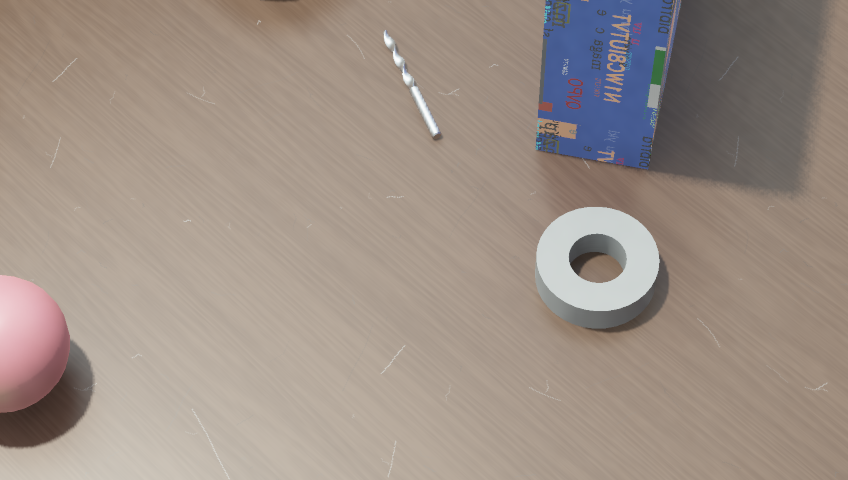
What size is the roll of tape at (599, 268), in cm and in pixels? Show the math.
Real size ≈ 6.8 cm
Edge pixels: (535, 268), (658, 268)
Size in the image = 658 - 535 = 123 px
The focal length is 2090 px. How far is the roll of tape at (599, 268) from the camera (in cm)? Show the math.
Distance from the camera = focal length · real size / size in the image = 2090 · 6.8 / 123 = 115.5 cm
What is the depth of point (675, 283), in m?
1.165
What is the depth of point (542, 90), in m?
1.164
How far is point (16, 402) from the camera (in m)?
1.088
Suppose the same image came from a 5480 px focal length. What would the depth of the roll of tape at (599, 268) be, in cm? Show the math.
Distance from the camera = focal length · real size / size in the image = 5480 · 6.8 / 123 = 303.0 cm
